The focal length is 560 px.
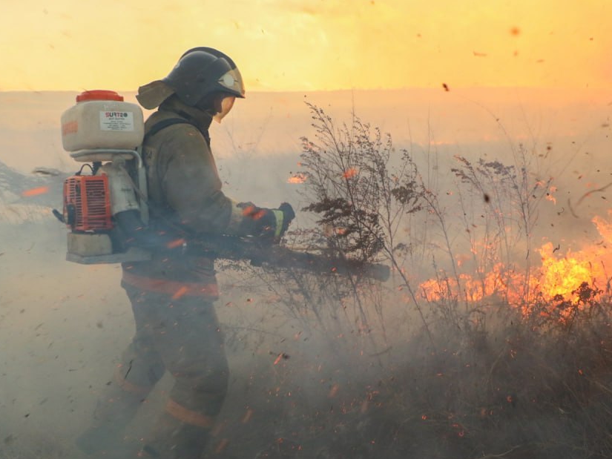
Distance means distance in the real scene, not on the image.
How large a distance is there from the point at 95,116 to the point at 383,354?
236 cm

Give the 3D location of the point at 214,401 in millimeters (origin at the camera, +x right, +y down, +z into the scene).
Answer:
(-521, 988, 3277)

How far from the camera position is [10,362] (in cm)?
548

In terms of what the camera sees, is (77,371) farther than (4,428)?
Yes

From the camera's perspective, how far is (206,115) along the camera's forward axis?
11.8 ft

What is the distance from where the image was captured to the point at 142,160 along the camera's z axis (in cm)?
346

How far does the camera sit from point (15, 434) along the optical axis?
4105 mm

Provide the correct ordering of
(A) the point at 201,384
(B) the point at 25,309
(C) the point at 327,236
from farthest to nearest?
(B) the point at 25,309
(C) the point at 327,236
(A) the point at 201,384

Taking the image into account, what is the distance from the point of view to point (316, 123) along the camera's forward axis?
445cm

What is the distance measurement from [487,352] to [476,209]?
8.61ft

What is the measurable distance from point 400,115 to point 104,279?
4.42 meters

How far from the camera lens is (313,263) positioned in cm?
372

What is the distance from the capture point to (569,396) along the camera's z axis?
3010mm

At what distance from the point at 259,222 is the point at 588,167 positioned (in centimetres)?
739

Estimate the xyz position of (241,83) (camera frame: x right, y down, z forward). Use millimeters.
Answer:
(-400, -924, 3656)

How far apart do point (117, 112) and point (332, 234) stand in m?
1.53

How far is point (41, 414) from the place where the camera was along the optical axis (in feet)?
14.5

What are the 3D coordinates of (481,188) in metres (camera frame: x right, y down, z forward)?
(1.44, -0.34, 4.52)

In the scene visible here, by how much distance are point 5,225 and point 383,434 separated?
27.8ft

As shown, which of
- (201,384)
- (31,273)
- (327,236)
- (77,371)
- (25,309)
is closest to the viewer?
(201,384)

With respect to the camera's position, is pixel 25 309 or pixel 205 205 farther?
pixel 25 309

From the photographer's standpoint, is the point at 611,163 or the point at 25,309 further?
the point at 611,163

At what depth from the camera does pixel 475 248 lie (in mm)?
5315
